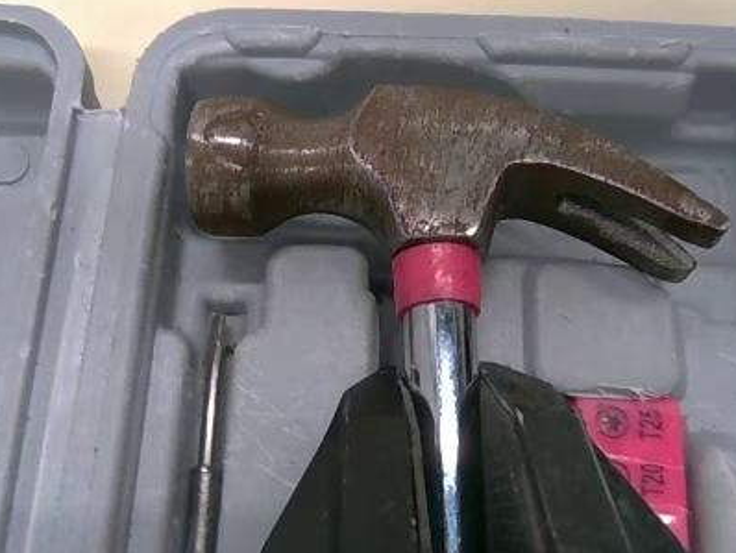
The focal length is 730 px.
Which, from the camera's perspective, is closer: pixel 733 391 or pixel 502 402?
pixel 502 402

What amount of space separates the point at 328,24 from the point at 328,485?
3.10 inches

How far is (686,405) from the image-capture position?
109 millimetres

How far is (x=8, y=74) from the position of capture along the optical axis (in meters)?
0.126

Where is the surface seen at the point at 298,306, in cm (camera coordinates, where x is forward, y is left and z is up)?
(11.1, 1.0, -0.5)

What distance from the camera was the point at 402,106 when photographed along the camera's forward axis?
0.339ft

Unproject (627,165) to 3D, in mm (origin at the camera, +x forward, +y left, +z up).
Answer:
(100, -36, 15)

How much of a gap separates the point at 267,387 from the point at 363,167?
35 mm

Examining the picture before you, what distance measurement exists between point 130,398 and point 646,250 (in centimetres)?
7.7

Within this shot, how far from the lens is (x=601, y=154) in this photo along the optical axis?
0.330 feet

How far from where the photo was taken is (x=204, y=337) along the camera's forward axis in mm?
111

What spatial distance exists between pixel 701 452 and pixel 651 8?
9.1 centimetres

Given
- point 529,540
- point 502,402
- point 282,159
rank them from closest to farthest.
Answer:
1. point 529,540
2. point 502,402
3. point 282,159

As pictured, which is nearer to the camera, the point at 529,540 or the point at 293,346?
the point at 529,540

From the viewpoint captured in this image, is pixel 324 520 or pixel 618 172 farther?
pixel 618 172

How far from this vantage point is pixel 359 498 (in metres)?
0.069

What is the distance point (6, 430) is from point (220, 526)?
0.109 feet

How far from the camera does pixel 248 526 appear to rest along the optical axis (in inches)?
3.91

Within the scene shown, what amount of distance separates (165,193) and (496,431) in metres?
0.066

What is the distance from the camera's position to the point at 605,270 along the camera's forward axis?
11.2 cm

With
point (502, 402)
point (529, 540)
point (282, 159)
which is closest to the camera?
point (529, 540)

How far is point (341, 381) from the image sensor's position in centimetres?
10.6

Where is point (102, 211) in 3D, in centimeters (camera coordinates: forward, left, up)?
(11.3, 4.1, 1.0)
